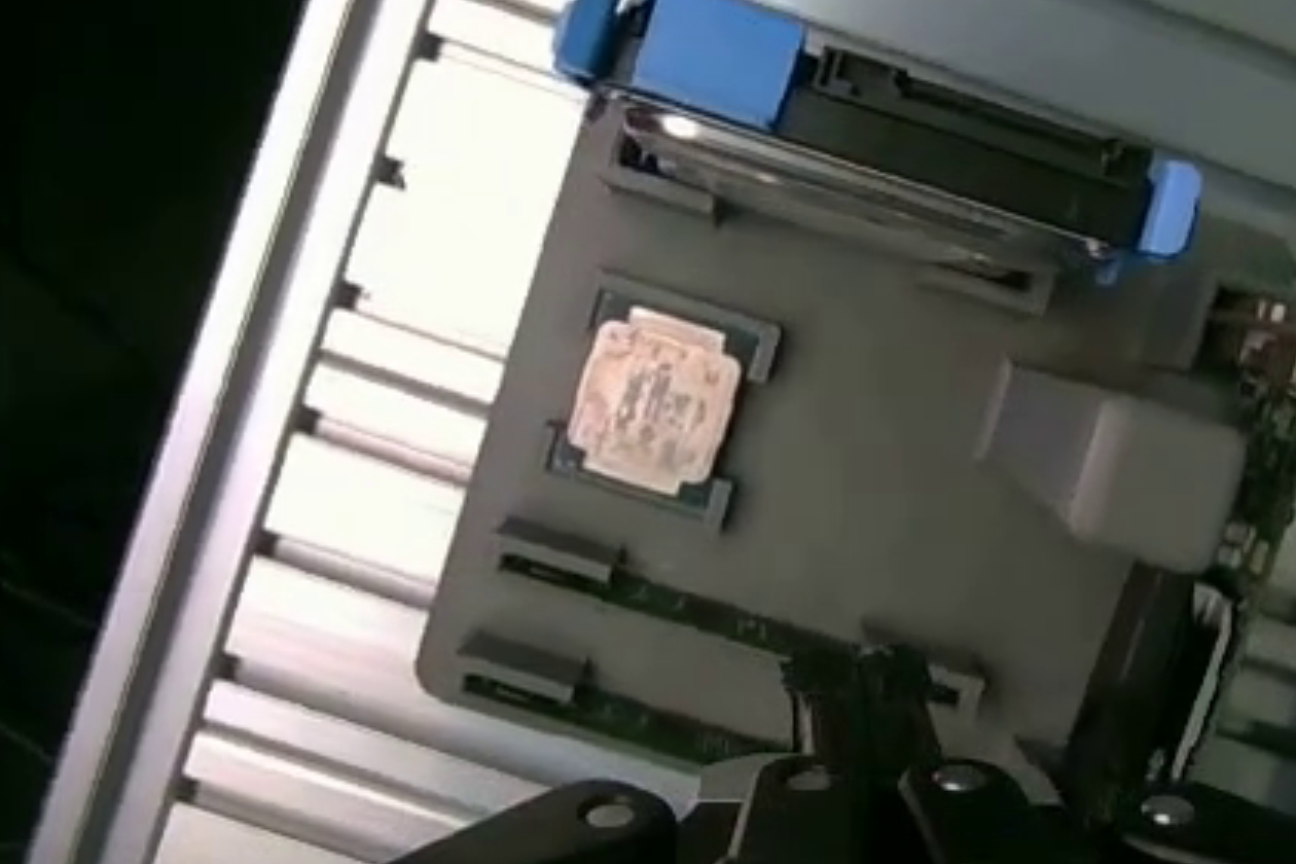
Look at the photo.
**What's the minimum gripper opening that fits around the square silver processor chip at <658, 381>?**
44 millimetres.

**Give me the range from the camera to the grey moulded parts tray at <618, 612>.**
361 millimetres.

